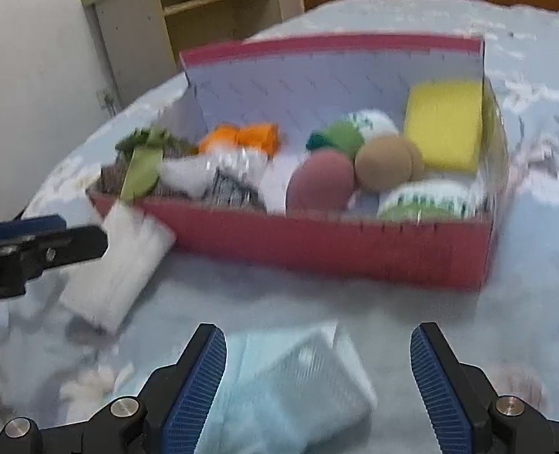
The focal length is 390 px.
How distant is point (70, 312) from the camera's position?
23.7 cm

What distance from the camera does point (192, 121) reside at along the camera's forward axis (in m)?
0.38

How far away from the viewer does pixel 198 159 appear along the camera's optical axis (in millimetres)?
272

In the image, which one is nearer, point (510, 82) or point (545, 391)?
point (545, 391)

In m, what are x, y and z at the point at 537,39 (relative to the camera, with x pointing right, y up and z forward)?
(0.518, 0.393, 0.601)

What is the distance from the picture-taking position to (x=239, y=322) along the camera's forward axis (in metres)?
0.20

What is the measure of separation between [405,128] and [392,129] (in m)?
0.01

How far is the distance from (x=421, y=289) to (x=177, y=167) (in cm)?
17.9

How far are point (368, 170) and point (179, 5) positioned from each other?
5.032 ft

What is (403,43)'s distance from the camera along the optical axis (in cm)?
26.4

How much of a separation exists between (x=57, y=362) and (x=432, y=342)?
0.22 metres

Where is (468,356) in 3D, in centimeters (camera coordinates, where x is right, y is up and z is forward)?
(8.5, -5.9, 15.5)

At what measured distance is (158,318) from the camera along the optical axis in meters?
0.22

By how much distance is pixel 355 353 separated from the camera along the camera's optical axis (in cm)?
17.2

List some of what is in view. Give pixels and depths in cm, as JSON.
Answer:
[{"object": "tan ball", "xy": [386, 162], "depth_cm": 22.4}, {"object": "light blue cloth", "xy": [282, 405], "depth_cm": 13.4}]

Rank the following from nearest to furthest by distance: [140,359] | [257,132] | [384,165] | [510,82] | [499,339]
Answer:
[499,339] → [140,359] → [384,165] → [257,132] → [510,82]

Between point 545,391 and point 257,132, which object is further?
point 257,132

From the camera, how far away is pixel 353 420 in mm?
138
